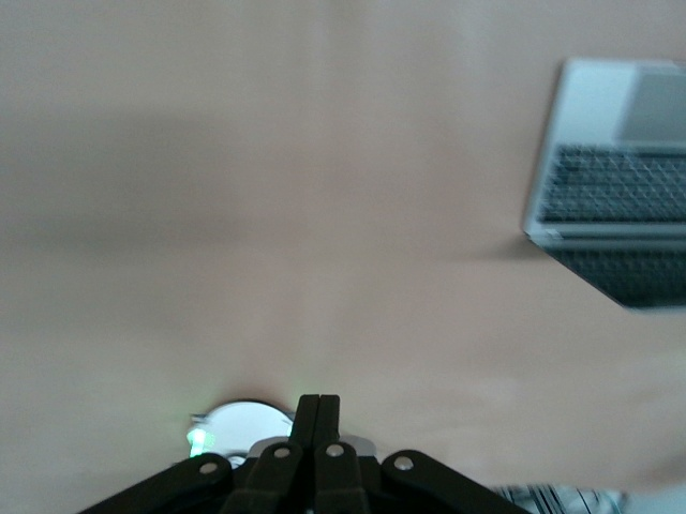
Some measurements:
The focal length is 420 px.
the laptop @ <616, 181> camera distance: 52.1 centimetres
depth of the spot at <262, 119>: 45.8 centimetres
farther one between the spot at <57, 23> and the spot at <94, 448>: the spot at <94, 448>
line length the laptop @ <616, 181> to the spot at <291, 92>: 41.7 centimetres
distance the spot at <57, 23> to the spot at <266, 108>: 21.0 centimetres
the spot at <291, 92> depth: 44.7 centimetres
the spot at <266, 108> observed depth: 45.3 centimetres
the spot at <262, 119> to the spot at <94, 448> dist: 61.2 centimetres
